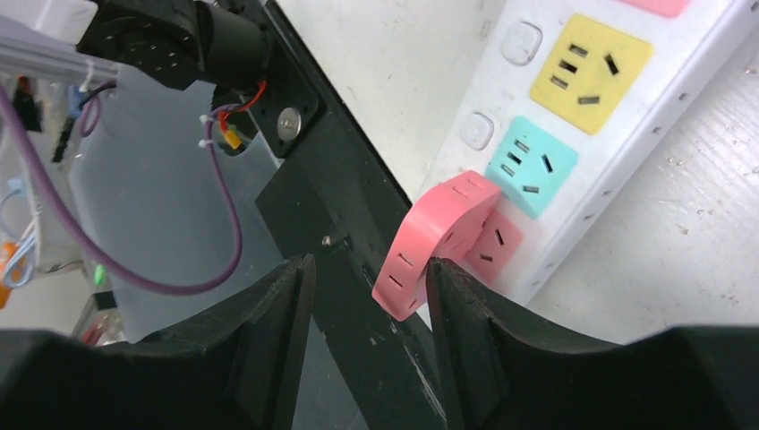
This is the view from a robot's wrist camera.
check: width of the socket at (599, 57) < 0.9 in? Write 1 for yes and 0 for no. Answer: 0
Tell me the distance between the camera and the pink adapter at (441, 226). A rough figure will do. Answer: 6 in
